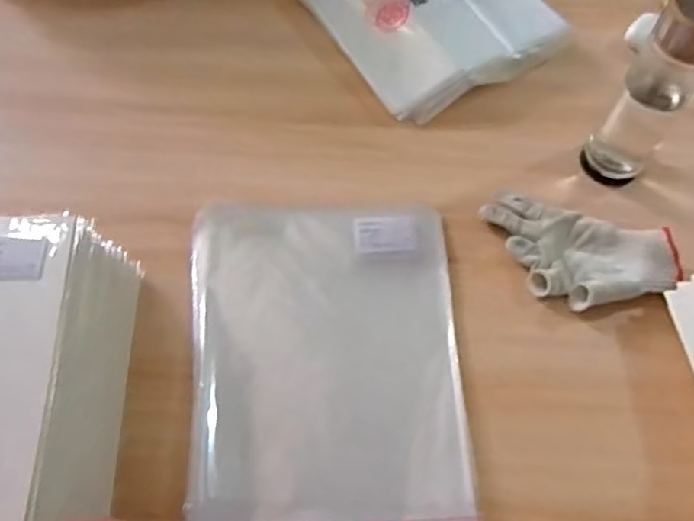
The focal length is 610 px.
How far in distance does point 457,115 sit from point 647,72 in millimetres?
186

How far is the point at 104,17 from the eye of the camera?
797mm

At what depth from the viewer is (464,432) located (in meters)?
0.529

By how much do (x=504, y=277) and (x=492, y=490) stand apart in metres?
0.212

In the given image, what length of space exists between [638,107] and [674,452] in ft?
1.058

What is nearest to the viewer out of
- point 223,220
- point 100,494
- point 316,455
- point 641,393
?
point 100,494

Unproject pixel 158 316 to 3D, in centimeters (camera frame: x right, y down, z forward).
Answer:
(-18.5, 5.6, 58.2)

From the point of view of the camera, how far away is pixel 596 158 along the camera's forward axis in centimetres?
70.5

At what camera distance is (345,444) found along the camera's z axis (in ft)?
1.698

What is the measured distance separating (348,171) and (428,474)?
0.346 m

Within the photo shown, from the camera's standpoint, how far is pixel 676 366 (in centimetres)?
58.1

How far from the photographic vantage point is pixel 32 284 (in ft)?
1.588

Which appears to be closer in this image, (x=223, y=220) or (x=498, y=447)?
(x=498, y=447)

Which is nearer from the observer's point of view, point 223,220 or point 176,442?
point 176,442

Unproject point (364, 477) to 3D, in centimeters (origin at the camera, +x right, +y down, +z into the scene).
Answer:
(1.5, 18.8, 50.6)

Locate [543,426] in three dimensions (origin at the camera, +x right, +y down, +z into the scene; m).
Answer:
(0.177, 0.153, 0.553)

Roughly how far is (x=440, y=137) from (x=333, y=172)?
4.98 inches

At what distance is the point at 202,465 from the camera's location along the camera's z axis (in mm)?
498

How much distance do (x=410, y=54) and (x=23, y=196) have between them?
477mm

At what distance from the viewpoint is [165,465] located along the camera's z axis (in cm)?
51.6

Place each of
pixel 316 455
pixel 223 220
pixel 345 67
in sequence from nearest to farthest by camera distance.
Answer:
1. pixel 316 455
2. pixel 223 220
3. pixel 345 67

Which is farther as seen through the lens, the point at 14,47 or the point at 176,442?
the point at 14,47

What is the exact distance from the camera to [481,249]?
0.643m
